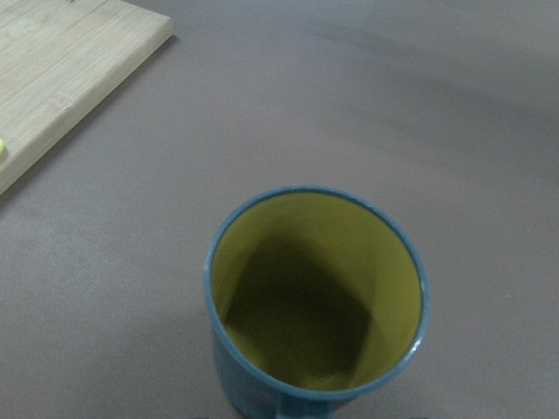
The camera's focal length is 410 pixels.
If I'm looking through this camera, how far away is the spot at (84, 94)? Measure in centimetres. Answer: Its depth is about 29.8 cm.
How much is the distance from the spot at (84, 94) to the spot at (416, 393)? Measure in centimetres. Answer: Straight line: 29.5 cm.
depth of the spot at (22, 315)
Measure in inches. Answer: I'd estimate 8.4 in.
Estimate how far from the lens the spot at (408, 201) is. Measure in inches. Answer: 11.6 in.
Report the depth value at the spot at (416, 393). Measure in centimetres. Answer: I'd say 21.6 cm.
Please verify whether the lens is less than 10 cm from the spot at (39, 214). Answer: No
